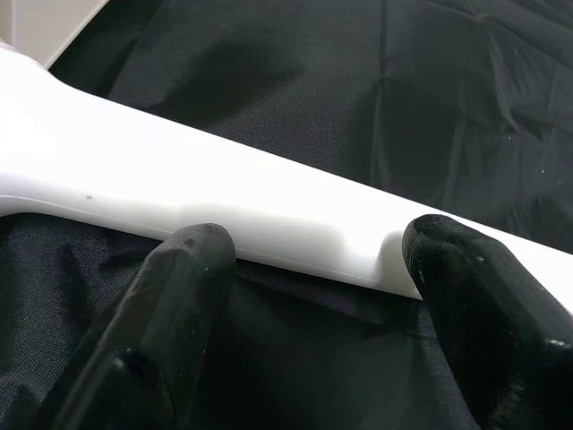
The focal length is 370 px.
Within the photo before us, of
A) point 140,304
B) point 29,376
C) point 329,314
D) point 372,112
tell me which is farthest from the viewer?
point 372,112

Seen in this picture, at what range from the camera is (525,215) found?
186 mm

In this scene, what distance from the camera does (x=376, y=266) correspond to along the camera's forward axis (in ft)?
0.380

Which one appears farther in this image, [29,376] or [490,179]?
[490,179]

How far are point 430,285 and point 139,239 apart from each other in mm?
85

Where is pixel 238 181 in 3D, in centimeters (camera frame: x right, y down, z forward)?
(-1.6, -0.9, 10.8)

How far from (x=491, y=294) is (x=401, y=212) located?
0.057m

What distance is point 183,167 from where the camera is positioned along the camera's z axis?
104 millimetres

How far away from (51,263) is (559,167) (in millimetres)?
249

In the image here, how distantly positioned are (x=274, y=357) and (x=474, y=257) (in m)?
0.068

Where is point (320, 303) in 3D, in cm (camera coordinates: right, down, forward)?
(1.0, 3.1, 12.4)

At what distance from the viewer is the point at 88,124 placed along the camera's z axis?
0.099m

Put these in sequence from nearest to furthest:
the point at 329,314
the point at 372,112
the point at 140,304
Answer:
the point at 140,304 → the point at 329,314 → the point at 372,112

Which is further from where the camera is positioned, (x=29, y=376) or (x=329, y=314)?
(x=329, y=314)

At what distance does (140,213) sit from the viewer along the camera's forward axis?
0.334 ft

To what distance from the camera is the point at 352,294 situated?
0.130 metres

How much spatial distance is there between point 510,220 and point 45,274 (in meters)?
0.198

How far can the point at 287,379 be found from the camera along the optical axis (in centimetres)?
11.0

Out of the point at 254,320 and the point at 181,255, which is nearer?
the point at 181,255

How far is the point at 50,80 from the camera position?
0.335 ft

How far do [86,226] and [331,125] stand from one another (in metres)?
0.103

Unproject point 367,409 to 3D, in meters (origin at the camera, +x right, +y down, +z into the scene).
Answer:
(0.024, 0.062, 0.112)

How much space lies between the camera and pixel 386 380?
11.8 cm
